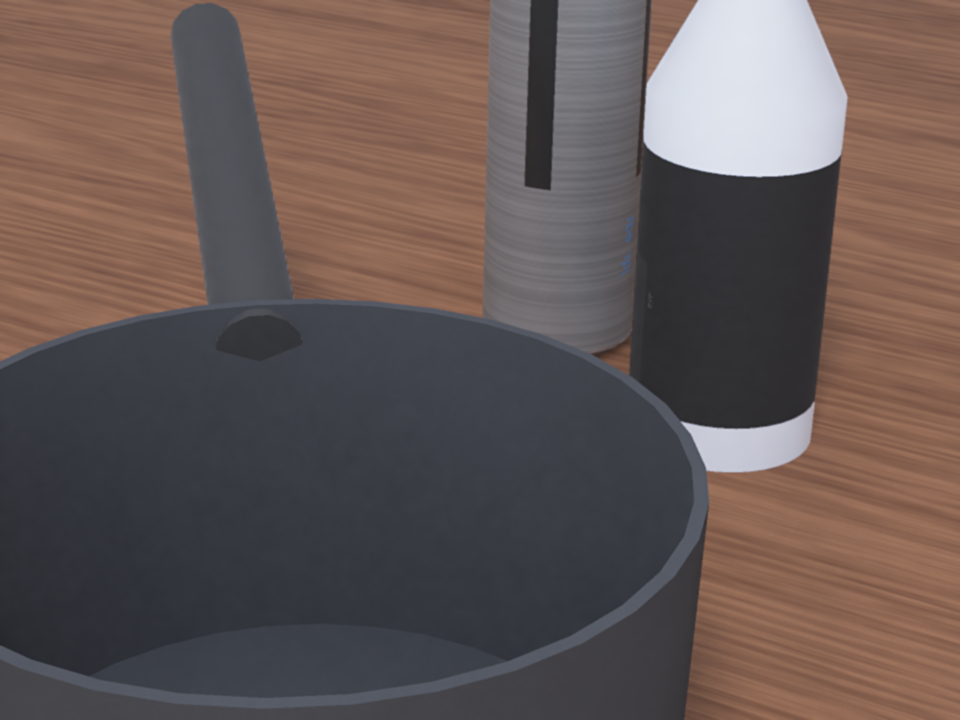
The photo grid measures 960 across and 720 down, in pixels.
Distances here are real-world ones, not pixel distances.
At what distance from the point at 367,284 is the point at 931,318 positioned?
0.684 ft

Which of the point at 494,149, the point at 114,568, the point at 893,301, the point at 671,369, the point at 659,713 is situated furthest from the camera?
the point at 893,301

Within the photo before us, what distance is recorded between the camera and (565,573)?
472 millimetres

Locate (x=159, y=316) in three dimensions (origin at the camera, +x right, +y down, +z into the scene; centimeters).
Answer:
(-7.7, -1.0, 46.4)

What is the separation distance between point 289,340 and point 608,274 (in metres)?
0.202

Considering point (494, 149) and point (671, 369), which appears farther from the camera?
point (494, 149)

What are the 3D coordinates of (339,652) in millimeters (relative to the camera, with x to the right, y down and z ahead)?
(-36, 75, 498)

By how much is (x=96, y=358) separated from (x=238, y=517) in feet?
0.200

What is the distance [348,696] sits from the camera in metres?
0.326

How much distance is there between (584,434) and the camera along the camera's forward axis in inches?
17.86

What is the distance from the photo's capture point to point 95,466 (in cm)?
46.7

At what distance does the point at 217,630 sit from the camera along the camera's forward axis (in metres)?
0.504

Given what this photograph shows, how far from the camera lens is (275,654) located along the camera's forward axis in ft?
1.628

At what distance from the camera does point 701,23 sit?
559mm

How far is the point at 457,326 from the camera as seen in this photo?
1.534 ft

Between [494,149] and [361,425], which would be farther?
[494,149]

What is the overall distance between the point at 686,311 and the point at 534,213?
3.28 inches

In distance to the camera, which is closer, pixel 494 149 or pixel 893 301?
pixel 494 149

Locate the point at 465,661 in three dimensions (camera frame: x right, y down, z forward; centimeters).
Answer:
(-0.4, 7.7, 49.5)

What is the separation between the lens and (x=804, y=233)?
1.869 feet

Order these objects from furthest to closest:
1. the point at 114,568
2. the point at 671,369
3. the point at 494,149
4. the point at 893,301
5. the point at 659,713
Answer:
the point at 893,301 → the point at 494,149 → the point at 671,369 → the point at 114,568 → the point at 659,713

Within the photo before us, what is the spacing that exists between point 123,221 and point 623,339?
224mm

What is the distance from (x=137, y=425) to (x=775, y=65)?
0.210 meters
